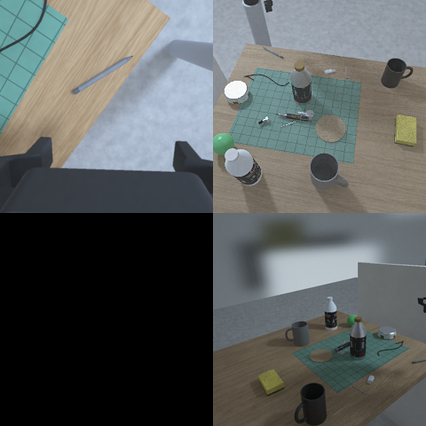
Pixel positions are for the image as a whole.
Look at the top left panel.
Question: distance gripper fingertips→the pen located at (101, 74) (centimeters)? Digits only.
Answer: 21

